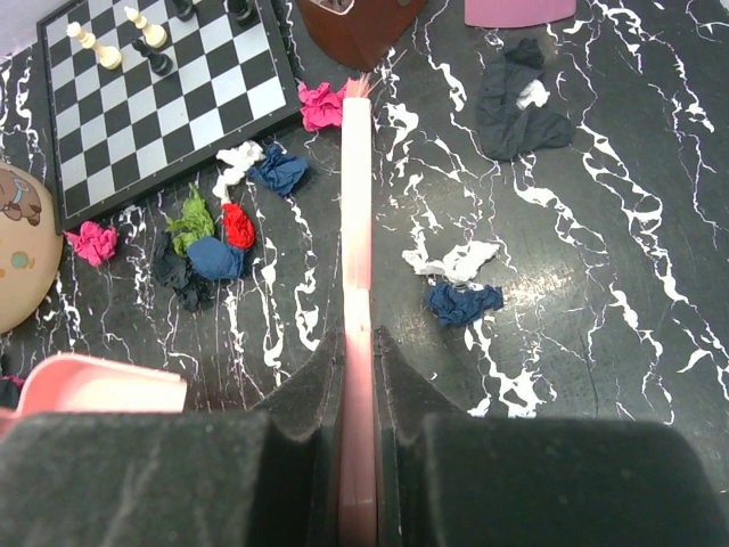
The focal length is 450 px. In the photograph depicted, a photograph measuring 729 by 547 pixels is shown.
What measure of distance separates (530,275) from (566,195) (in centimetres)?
7.0

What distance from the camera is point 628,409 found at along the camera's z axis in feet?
1.013

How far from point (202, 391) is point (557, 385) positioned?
311 mm

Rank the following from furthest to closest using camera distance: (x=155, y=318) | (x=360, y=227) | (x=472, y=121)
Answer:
(x=155, y=318)
(x=472, y=121)
(x=360, y=227)

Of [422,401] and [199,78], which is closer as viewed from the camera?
[422,401]

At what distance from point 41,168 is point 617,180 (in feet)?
2.097

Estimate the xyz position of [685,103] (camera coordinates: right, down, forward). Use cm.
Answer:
(24.3, -13.3, 33.5)

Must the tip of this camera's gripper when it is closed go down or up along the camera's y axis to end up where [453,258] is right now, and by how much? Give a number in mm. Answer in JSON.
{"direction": "up", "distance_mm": 36}

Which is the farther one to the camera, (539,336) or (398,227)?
(398,227)

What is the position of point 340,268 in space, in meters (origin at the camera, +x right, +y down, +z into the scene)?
(-0.022, -0.009, 0.398)

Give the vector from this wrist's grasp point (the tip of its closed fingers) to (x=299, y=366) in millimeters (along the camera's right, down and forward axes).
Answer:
(-57, 58, 244)

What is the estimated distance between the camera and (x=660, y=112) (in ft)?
1.112

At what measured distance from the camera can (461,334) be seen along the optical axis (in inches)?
13.95

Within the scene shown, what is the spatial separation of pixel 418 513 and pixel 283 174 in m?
0.408

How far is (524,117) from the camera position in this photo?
1.145 ft

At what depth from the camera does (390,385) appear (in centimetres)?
9.3

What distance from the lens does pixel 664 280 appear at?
1.038 ft

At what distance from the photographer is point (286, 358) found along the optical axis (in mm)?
398

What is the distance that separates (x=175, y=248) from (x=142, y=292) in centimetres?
6.7

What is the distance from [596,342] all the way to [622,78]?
212mm

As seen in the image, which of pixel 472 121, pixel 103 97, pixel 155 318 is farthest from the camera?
pixel 103 97

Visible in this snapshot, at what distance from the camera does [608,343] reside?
0.320 m

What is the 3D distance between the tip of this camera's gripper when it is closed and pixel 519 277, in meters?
0.235

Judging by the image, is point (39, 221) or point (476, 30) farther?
point (39, 221)

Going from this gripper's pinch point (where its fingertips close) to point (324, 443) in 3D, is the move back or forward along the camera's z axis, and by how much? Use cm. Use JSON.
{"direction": "back", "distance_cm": 10.8}

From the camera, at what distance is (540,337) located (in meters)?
0.336

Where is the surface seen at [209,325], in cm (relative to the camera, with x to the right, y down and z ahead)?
(-15.1, 4.6, 43.1)
